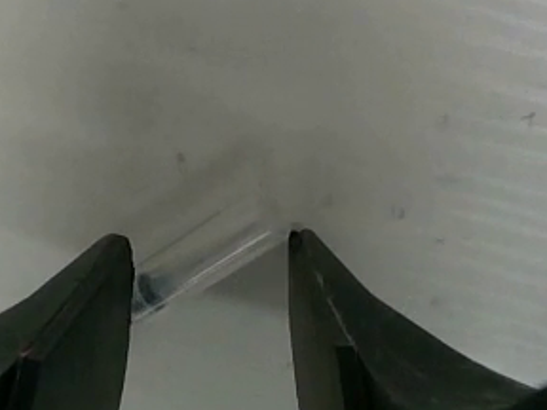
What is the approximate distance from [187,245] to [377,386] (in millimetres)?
86

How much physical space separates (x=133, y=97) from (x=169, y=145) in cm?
1.2

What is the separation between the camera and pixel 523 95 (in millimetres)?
130

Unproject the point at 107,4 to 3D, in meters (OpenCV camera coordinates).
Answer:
(-0.032, -0.039, 0.142)

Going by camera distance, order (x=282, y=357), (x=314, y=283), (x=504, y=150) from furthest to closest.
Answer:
(x=282, y=357) → (x=504, y=150) → (x=314, y=283)

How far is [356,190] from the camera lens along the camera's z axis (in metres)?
0.143

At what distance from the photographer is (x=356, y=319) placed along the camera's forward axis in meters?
0.098

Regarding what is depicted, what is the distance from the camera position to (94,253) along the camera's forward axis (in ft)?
0.420

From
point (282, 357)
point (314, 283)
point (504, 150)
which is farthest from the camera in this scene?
point (282, 357)

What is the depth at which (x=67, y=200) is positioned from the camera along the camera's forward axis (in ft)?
0.522

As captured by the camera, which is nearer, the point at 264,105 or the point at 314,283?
the point at 314,283

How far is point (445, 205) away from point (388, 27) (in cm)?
3.5

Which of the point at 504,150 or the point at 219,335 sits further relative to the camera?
the point at 219,335

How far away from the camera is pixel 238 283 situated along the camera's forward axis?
15.7 cm

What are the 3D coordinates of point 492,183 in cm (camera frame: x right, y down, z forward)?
(3.9, -0.4, 13.7)

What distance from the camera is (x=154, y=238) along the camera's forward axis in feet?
0.517

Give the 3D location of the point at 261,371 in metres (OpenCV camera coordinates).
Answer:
(-0.003, 0.035, 0.163)

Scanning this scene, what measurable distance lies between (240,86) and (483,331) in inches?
2.60

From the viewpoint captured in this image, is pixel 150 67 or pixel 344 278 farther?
pixel 150 67

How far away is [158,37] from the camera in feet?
0.464

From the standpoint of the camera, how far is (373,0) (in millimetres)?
130

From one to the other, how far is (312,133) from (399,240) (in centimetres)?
2.6
